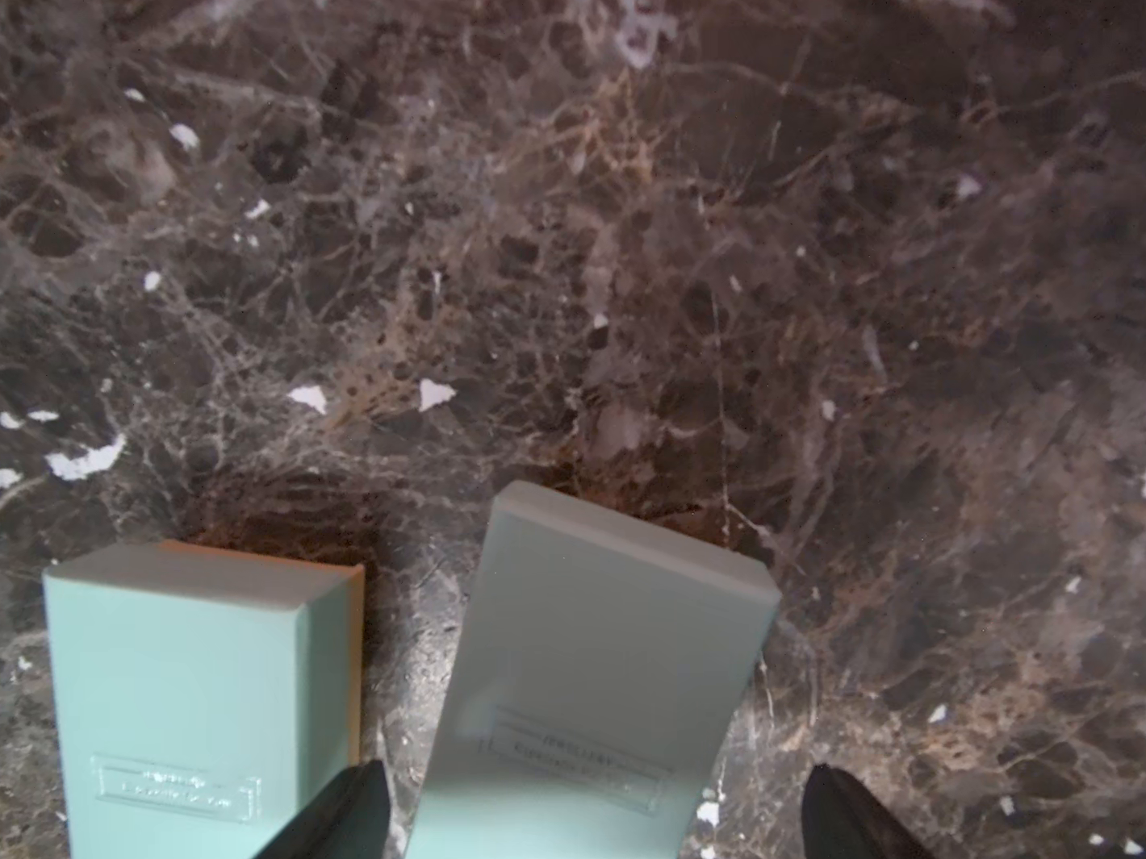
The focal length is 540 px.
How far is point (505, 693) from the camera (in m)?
0.098
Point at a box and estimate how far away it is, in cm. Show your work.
Position in the image: (618, 619)
Edges: (450, 683), (710, 772)
Span in pixels = √((710 − 450)² + (772 − 683)²) = 275 px
Real span ≈ 4.9 cm
Distance from the camera = focal length × real span / span in pixels = 540 × 4.9 / 275 = 9.6 cm
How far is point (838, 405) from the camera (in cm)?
11.2
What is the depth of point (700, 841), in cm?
13.3
